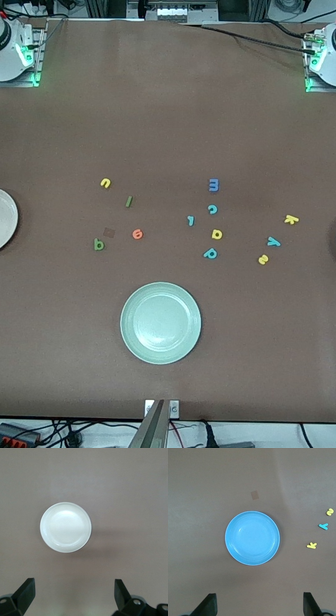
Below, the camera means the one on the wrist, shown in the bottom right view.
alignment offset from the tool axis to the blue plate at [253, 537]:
0.053 m left, 0.038 m up
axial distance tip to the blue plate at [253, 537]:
0.389 m
